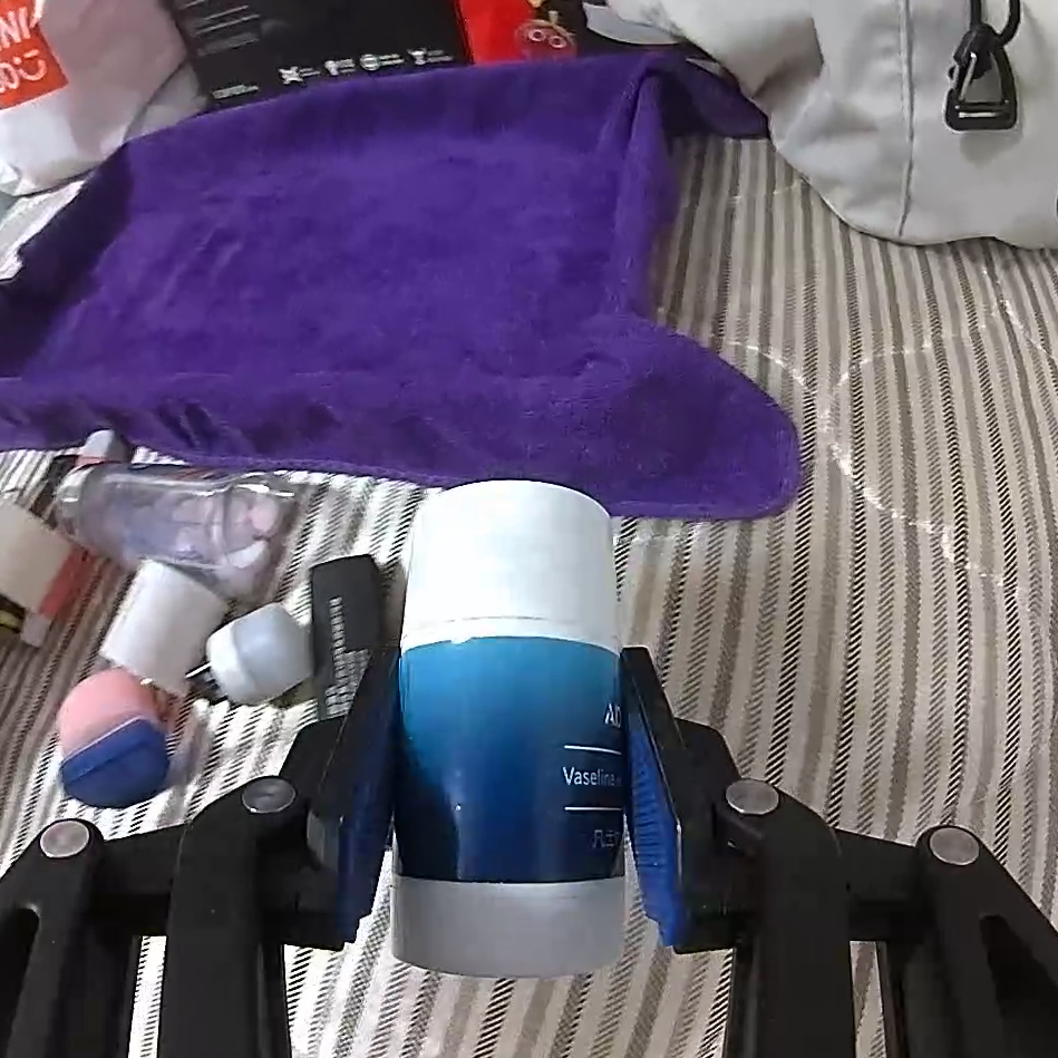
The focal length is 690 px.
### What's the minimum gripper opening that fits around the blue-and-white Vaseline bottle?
33 millimeters

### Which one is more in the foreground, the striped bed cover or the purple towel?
The striped bed cover

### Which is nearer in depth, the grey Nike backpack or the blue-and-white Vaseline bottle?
The blue-and-white Vaseline bottle

